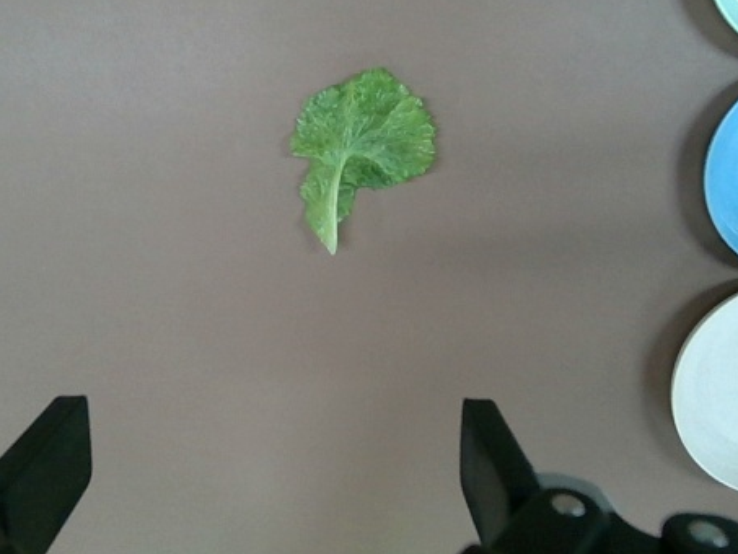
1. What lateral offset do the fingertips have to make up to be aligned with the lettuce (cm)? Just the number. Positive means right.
5.6
